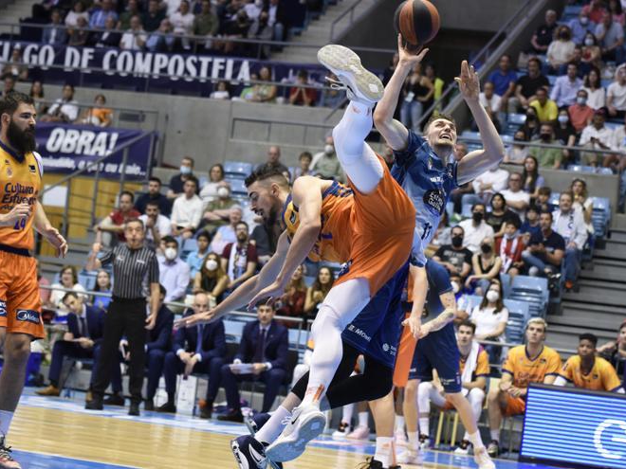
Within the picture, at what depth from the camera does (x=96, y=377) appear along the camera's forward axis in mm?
12750

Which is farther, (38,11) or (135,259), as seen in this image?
(38,11)

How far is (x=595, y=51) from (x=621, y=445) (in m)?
10.1

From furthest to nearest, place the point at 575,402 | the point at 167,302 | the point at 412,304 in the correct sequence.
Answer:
1. the point at 167,302
2. the point at 575,402
3. the point at 412,304

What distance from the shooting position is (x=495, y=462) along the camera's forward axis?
459 inches

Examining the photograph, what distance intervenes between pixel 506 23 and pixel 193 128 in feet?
21.8

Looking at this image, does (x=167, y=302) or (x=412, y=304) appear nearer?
(x=412, y=304)

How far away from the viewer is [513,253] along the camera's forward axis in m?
15.3

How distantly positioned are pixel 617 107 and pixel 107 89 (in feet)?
30.8

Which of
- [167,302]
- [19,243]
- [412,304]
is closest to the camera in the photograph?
[19,243]

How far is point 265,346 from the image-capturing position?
44.7 feet

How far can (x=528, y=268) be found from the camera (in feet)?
50.5

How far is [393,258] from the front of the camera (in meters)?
6.04

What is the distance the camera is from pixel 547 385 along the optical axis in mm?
11398

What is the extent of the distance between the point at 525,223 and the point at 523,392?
3588mm

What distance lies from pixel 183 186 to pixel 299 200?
11.8 m

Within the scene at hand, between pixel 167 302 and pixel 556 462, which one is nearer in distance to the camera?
pixel 556 462

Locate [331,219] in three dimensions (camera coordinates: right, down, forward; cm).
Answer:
(10, -8, 638)

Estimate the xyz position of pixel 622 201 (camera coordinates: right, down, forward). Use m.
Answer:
(4.69, -0.50, 17.72)

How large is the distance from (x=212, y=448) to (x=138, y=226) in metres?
3.96

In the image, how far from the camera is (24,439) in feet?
27.9

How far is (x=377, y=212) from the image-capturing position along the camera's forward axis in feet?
19.5

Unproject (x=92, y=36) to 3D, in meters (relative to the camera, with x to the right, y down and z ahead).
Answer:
(-4.43, -3.98, 23.45)
